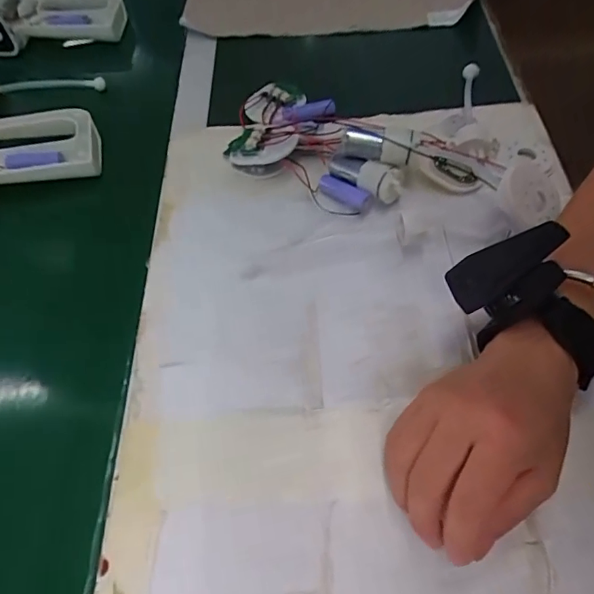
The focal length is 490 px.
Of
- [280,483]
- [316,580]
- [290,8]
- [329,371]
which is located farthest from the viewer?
[290,8]

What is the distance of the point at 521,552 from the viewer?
0.268 meters

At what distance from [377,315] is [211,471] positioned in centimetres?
15.3

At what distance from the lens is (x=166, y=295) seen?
0.368 meters

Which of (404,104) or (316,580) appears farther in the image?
(404,104)

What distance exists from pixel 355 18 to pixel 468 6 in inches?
8.15

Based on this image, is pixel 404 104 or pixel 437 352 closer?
pixel 437 352

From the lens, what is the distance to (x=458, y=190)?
41.2cm

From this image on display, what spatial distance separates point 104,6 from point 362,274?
0.510 metres

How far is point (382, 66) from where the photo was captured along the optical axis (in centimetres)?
53.9

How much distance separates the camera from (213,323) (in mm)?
350

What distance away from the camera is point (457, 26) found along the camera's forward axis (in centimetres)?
54.2

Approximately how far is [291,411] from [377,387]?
58 millimetres

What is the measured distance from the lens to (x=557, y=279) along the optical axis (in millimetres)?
276

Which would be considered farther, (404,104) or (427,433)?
(404,104)

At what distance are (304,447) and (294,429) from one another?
13mm

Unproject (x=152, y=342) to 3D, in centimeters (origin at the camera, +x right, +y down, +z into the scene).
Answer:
(-10.2, 3.2, 34.8)

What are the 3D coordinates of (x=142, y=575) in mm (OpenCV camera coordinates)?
(-85, 153, 272)

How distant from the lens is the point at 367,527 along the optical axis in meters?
0.281

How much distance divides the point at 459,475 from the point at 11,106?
585 millimetres

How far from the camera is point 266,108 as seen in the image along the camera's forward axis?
47.8 centimetres

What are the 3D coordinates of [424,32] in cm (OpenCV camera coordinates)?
(13.9, -28.8, 53.8)

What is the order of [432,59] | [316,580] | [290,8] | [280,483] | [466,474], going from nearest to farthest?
[466,474] → [316,580] → [280,483] → [432,59] → [290,8]
